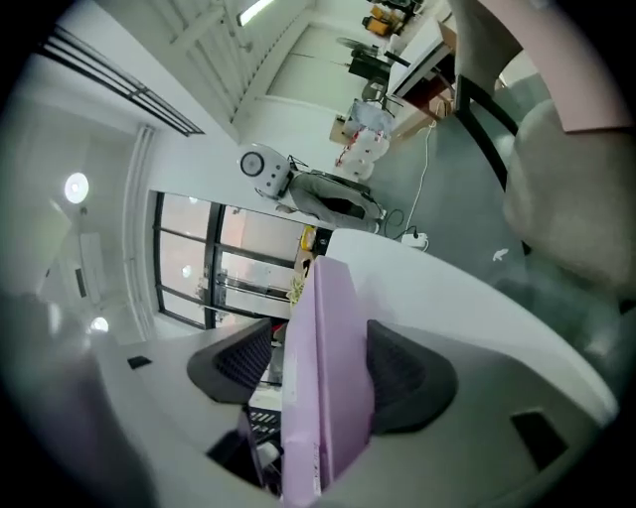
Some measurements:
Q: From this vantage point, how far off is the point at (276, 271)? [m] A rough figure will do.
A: About 3.33 m from the camera.
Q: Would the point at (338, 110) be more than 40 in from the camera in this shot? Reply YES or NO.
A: YES.
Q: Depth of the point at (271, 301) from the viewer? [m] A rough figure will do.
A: Roughly 3.46 m from the viewpoint.
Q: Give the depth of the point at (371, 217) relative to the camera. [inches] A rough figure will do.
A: I'd say 60 in.
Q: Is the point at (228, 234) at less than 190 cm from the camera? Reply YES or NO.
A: NO.
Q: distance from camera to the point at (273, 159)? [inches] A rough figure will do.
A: Looks like 35 in.
